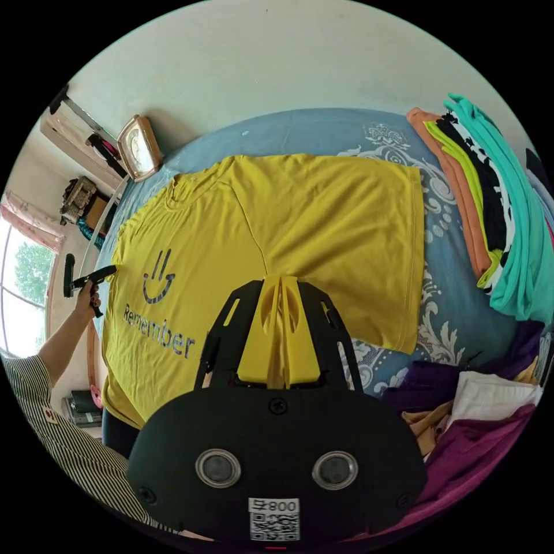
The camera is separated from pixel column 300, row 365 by 63 millimetres.
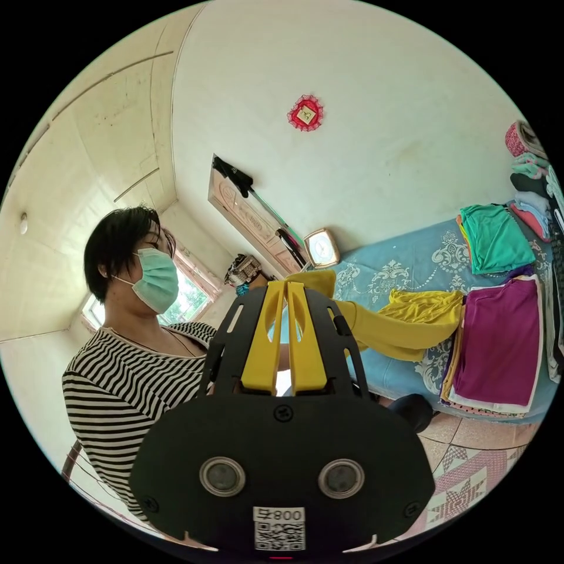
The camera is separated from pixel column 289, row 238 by 1947 millimetres.
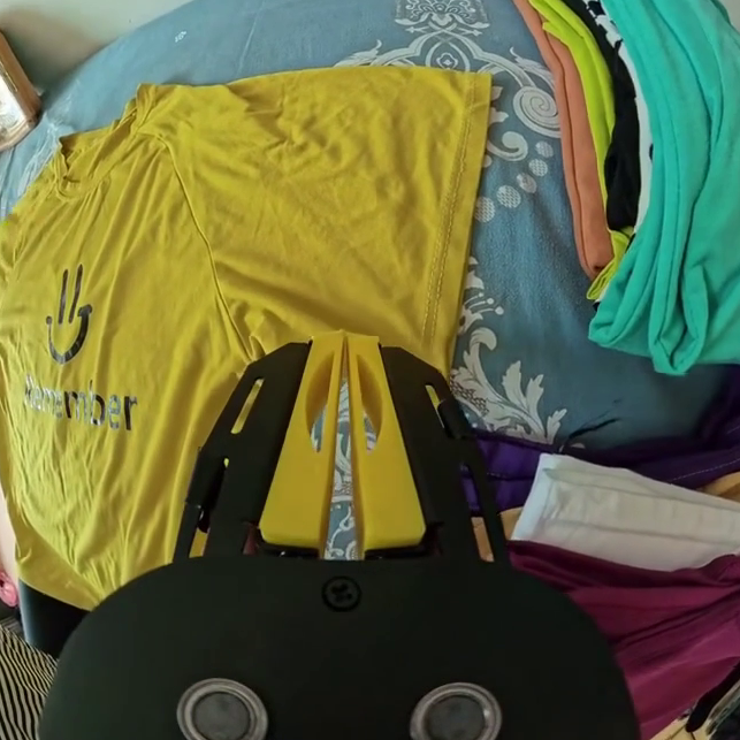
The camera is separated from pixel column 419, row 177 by 237 millimetres.
